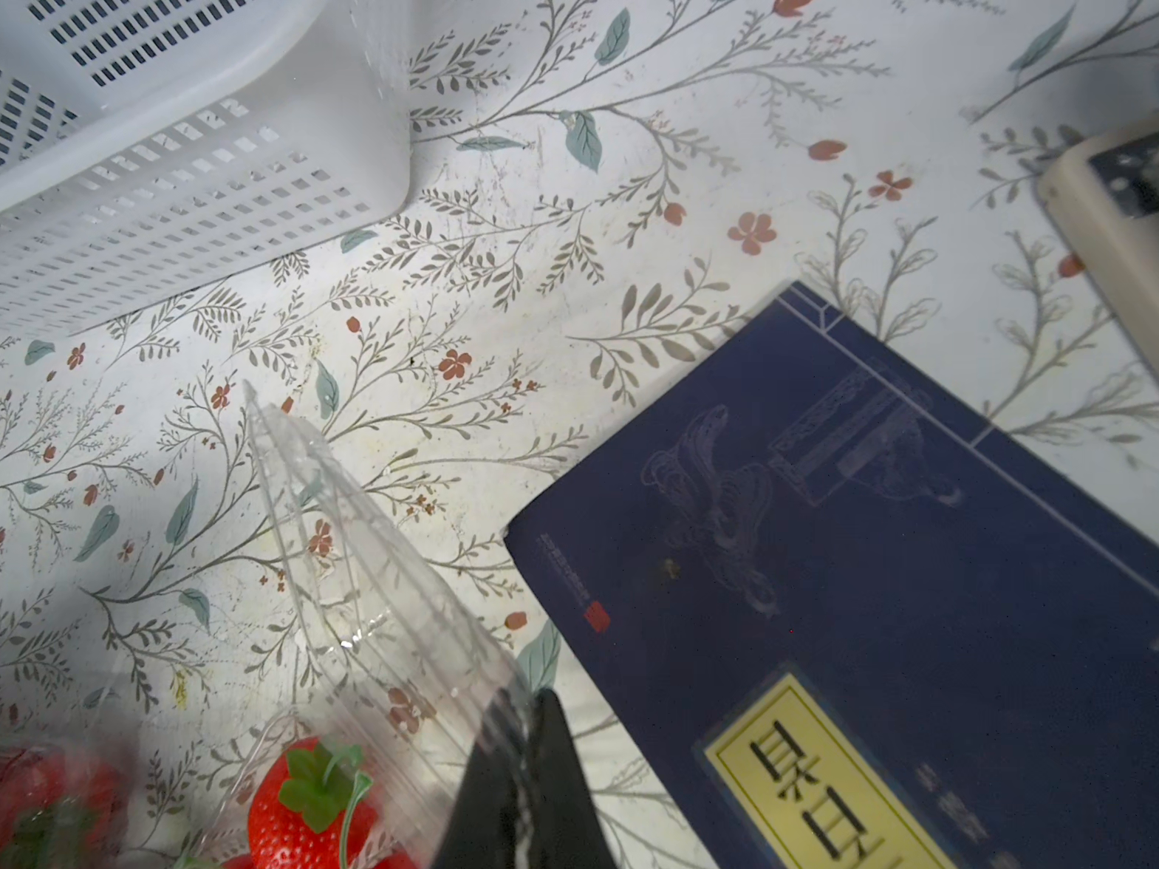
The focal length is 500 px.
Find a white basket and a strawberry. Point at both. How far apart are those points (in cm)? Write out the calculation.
White basket: pixel (91, 155), depth ≈ 16.4 cm
Strawberry: pixel (308, 836), depth ≈ 14.0 cm
Offset across the image ≈ 20.9 cm
Depth offset = 16.4 − 14.0 = 2.4 cm
Total distance = √(offset across the image² + depth offset²) = √(20.9² + 2.4²) = 21.0 cm
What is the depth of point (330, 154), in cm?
19.3
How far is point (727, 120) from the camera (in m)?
0.206
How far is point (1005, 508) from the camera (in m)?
0.132
